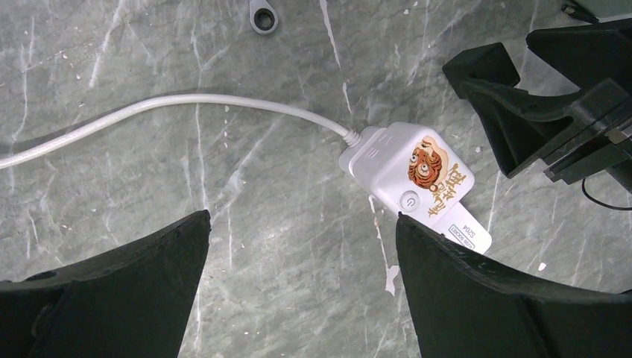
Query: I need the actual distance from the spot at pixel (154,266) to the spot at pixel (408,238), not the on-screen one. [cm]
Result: Approx. 9.1 centimeters.
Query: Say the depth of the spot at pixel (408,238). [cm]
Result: Approx. 12.7 centimeters.
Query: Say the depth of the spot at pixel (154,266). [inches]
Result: Approx. 3.8 inches.
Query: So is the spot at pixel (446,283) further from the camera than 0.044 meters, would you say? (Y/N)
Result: Y.
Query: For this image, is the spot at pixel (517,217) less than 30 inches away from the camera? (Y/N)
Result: Y.
